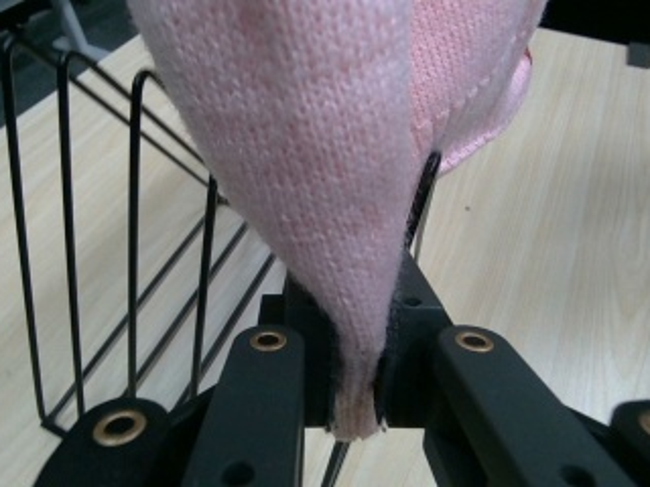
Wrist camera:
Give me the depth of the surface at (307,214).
2.6 inches
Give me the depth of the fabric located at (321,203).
2.6 inches
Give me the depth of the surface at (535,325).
11.4 inches
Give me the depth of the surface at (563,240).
13.0 inches
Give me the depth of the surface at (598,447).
2.0 inches
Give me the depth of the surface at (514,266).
12.4 inches
